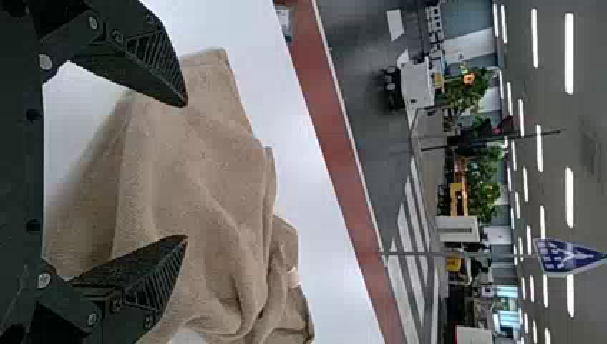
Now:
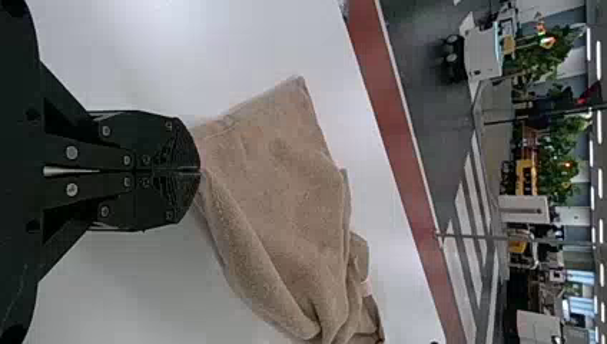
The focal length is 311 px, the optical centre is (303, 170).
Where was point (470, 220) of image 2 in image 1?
[411, 239]
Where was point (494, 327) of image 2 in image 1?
[436, 343]
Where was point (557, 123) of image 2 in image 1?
[481, 152]
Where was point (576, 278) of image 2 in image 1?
[503, 293]
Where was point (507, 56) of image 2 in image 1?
[438, 90]
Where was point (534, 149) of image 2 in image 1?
[464, 175]
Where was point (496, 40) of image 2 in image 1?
[427, 73]
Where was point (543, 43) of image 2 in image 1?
[465, 78]
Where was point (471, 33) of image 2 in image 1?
[406, 66]
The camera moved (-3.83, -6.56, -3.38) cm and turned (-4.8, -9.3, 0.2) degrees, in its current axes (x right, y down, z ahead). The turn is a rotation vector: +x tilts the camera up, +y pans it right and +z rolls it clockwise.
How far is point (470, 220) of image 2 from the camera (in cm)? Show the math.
In image 1: (411, 239)
Lens distortion: small
Without the rotation = (411, 239) rotated by (4.8, 9.3, -0.2) degrees = (469, 216)
Parallax in y = 216 − 220 = -4 px, too small to triangulate
Estimated depth ≈ 503.8 cm
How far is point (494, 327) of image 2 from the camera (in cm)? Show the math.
In image 1: (436, 343)
Lens distortion: small
Without the rotation = (436, 343) rotated by (4.8, 9.3, -0.2) degrees = (494, 323)
Parallax in y = 323 − 327 = -4 px, too small to triangulate
Estimated depth ≈ 590.0 cm
